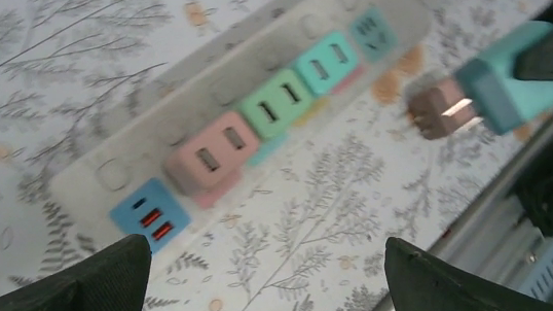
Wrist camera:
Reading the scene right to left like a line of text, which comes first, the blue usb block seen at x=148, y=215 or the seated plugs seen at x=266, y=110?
the seated plugs
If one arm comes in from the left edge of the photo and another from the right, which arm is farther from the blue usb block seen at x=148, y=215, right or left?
right
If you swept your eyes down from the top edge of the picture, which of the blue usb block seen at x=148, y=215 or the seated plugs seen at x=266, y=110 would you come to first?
the seated plugs
